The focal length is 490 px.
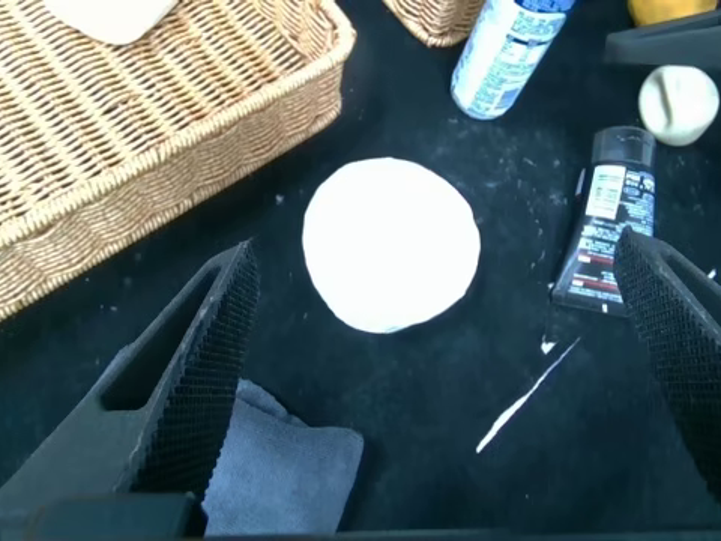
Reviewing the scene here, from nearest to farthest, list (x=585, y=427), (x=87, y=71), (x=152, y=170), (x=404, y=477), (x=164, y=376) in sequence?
(x=164, y=376) → (x=152, y=170) → (x=404, y=477) → (x=585, y=427) → (x=87, y=71)

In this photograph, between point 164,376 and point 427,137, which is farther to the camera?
point 427,137

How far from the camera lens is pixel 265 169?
32.6cm

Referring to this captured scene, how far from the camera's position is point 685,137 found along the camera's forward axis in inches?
14.45

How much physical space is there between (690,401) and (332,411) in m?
0.218

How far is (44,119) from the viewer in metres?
0.308

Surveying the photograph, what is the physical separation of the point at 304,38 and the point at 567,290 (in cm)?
24.6

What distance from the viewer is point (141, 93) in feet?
1.061

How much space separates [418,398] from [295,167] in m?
0.170

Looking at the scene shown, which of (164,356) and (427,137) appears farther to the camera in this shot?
(427,137)

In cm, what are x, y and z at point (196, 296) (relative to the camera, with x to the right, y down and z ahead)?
(-3.3, 0.5, 10.1)

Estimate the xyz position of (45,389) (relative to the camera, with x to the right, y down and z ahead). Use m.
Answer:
(-0.166, 0.063, 0.268)

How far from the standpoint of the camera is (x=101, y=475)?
0.221 feet

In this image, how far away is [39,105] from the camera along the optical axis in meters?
0.310

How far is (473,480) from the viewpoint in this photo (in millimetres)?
278

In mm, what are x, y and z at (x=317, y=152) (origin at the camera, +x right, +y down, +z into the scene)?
(-28, -81, 335)

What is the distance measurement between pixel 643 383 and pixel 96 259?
0.350m

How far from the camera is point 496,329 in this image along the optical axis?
1.020 ft

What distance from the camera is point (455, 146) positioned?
35.3 centimetres

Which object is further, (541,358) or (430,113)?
(430,113)

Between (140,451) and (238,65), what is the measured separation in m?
0.323

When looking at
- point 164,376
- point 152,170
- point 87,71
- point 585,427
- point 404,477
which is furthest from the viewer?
point 87,71

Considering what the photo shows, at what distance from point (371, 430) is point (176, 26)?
0.300 metres
